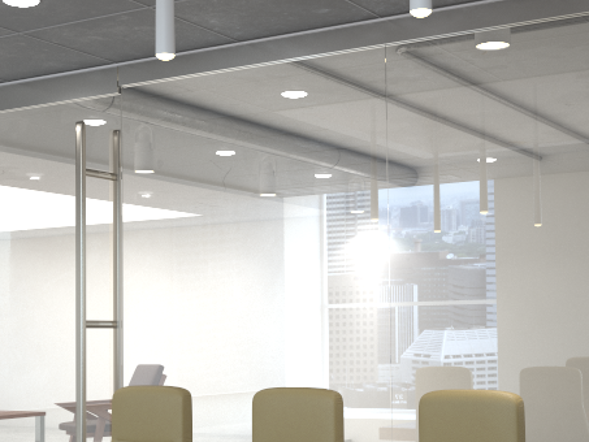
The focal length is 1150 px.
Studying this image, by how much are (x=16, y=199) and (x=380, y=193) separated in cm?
293

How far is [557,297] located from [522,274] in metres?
0.23

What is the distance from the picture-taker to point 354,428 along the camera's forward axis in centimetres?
678

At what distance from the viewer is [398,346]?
21.9ft

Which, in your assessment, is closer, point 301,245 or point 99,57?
point 301,245

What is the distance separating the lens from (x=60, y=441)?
793 centimetres

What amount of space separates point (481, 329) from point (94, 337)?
2.81 metres

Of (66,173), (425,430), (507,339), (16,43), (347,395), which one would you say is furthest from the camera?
(66,173)

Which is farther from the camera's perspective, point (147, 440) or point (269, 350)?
point (269, 350)

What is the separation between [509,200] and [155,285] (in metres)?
2.49

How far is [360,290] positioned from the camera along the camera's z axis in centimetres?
683

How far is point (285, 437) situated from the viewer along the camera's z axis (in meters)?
4.95

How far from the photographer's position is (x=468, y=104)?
6574 millimetres

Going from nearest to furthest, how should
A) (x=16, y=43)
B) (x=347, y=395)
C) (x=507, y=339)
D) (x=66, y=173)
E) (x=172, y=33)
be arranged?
(x=172, y=33) < (x=507, y=339) < (x=347, y=395) < (x=16, y=43) < (x=66, y=173)

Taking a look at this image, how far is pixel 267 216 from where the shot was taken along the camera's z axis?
7.21 metres

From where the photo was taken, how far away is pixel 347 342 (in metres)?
6.85

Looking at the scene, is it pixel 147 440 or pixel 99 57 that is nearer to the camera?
pixel 147 440

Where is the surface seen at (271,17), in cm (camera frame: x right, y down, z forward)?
(-14, -119, 683)

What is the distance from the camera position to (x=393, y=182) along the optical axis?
6.78m

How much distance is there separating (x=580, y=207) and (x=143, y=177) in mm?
2983

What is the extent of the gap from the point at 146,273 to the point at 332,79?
1819mm

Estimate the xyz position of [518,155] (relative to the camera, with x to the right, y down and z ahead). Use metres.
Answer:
(1.24, -0.36, 6.40)

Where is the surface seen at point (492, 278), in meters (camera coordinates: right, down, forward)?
(1.10, 0.32, 6.41)
